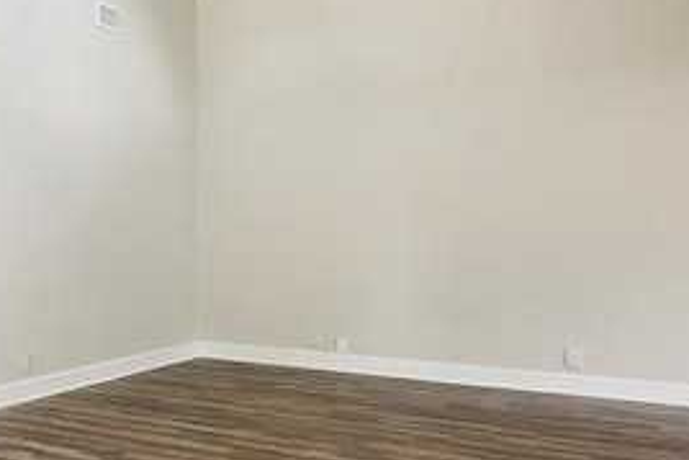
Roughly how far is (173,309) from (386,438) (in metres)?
2.80

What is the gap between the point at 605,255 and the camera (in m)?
6.52

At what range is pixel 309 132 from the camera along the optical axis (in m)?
7.26

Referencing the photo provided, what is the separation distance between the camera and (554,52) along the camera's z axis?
6.61 meters

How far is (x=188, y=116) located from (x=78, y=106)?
1473 mm

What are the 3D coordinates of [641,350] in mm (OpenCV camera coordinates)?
(1909, 794, 6439)

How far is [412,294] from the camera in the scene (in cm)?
697

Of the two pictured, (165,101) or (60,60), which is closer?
(60,60)

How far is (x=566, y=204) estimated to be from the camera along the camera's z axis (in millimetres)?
6602

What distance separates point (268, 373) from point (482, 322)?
5.37 feet

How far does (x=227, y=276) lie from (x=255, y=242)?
1.30 ft

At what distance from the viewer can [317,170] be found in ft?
23.7

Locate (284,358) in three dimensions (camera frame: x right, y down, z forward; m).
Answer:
(-0.52, 1.05, 7.37)

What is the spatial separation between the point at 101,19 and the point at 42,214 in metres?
1.60

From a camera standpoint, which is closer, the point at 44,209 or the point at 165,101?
the point at 44,209

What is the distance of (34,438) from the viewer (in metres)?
4.78

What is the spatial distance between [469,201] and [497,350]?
42.9 inches

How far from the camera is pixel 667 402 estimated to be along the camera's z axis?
20.8 feet

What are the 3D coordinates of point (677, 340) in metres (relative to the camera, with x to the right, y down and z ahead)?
(2.10, 0.71, 6.36)

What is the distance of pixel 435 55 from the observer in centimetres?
690

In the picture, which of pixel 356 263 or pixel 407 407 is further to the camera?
pixel 356 263
